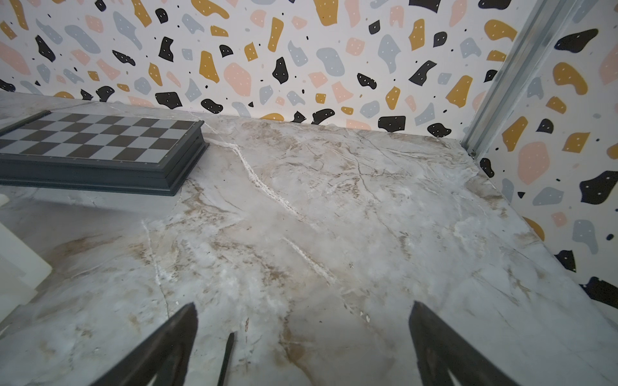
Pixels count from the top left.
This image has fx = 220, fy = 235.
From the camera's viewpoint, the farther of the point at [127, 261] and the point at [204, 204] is the point at [204, 204].
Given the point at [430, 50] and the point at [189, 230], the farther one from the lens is the point at [430, 50].
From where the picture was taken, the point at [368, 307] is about 7.3 in away.
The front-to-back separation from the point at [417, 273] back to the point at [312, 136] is 7.6 in.
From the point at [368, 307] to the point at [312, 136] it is 11.5 in.
